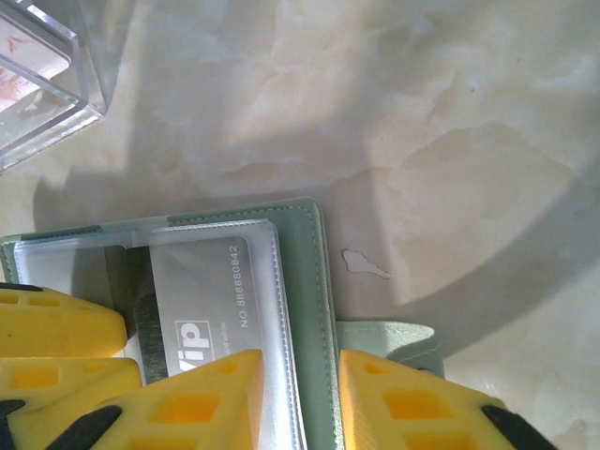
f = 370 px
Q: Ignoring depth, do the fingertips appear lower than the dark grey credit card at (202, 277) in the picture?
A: yes
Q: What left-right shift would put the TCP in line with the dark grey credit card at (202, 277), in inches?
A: left 1.3 in
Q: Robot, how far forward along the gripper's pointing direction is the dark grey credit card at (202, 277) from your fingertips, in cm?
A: about 3.8 cm
